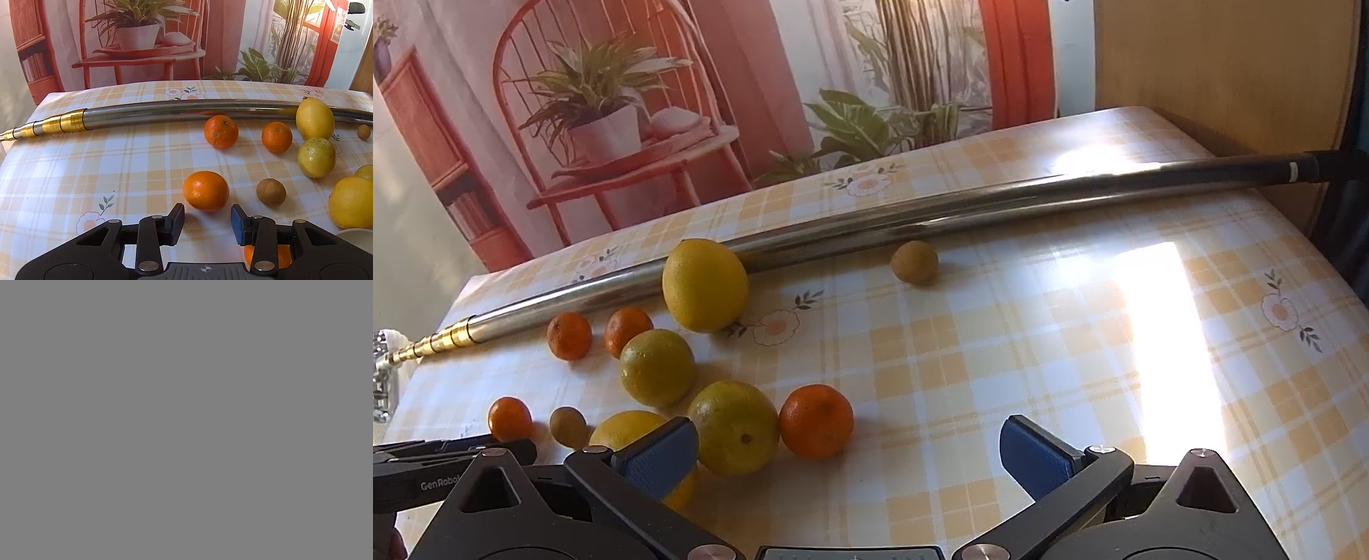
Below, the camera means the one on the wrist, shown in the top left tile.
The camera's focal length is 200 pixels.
Prompt: Verify: width of the orange mandarin at pixel (205,190) > 0.6 in? True or false?
Response: True

Prompt: Is the brown round fruit at pixel (270,193) or is the long steel pole at pixel (189,111) the farther one from the camera?
Response: The long steel pole

Prompt: Estimate the true distance between the brown round fruit at pixel (270,193) and the orange mandarin at pixel (205,190). Use inches.
Response: 2.4 in

